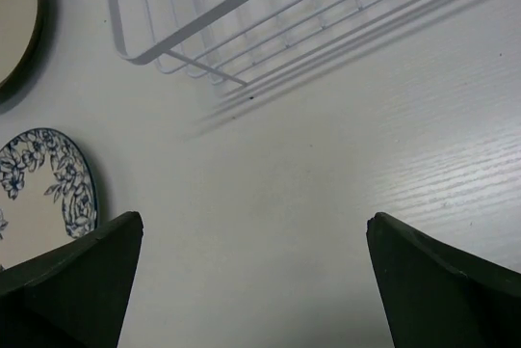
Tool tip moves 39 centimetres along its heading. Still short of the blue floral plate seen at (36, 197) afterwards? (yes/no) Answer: No
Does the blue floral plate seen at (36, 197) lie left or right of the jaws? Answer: left
